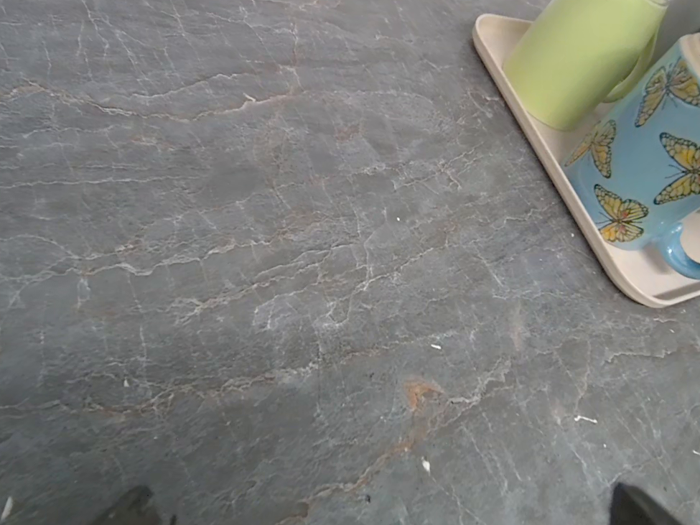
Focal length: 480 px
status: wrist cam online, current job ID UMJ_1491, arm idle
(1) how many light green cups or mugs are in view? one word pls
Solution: One
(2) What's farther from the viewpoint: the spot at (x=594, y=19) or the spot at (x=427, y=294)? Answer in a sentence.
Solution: The spot at (x=594, y=19) sits farther back.
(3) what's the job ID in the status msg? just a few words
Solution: Job ID UMJ_1491
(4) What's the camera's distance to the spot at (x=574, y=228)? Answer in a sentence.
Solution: The depth is 32.9 cm.
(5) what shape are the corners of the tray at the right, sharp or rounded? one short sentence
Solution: The tray's corners are rounded.
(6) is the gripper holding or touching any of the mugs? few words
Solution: No, it isn't touching any.
